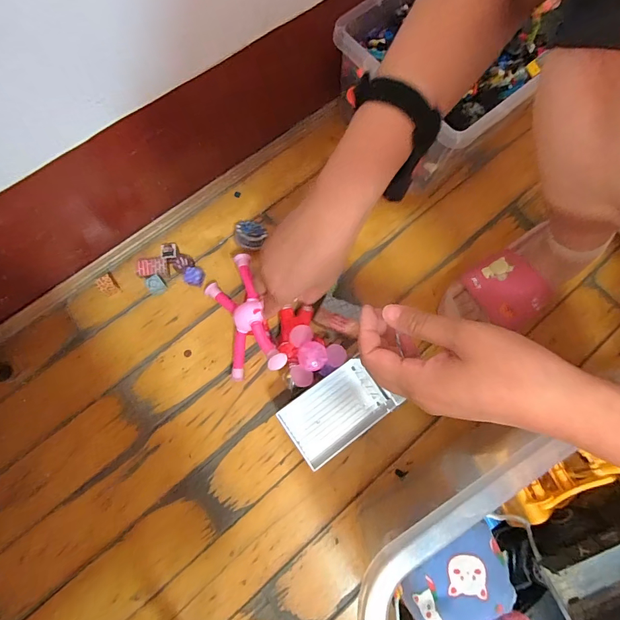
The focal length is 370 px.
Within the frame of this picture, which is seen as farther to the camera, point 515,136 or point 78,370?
point 515,136

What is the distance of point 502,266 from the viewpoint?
477 millimetres

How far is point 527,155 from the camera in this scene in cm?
58.9

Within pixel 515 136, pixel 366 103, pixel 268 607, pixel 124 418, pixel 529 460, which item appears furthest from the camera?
pixel 515 136

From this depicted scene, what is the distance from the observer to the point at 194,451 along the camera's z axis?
0.470 metres

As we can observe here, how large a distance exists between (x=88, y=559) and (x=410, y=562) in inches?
15.89

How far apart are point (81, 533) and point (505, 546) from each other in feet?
1.544

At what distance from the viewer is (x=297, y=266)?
12.92 inches

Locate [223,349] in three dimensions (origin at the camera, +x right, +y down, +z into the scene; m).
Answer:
(-0.117, 0.054, 0.502)

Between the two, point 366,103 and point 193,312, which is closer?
point 366,103

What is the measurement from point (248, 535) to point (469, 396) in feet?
1.170

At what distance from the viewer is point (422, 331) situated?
24.8cm

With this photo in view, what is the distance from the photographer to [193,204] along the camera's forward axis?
548mm

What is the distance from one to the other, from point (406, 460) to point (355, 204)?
0.333m

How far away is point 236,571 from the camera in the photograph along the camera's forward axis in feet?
1.433

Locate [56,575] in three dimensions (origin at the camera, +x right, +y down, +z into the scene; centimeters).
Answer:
(-29.7, 31.1, 43.8)

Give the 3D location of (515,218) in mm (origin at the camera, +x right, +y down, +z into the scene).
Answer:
(311, -138, 564)

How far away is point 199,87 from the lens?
1.346 feet

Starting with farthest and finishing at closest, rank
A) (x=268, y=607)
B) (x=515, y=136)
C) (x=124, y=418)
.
(x=515, y=136) → (x=124, y=418) → (x=268, y=607)

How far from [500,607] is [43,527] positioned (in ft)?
1.619

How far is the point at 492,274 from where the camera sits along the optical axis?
0.481m
